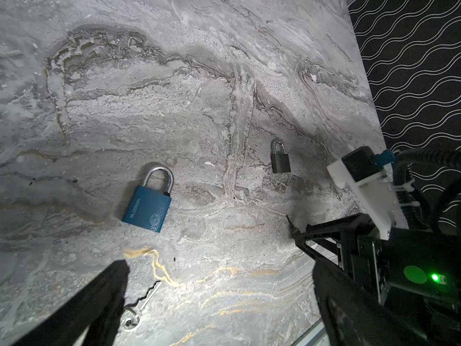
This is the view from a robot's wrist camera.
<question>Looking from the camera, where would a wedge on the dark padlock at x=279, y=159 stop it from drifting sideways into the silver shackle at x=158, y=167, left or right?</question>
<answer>Left.</answer>
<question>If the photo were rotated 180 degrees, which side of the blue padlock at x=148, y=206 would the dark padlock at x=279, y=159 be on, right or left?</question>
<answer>Left.</answer>
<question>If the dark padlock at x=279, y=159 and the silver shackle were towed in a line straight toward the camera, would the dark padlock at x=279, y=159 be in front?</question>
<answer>No.</answer>
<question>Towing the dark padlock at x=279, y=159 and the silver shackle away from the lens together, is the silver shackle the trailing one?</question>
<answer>Yes.</answer>
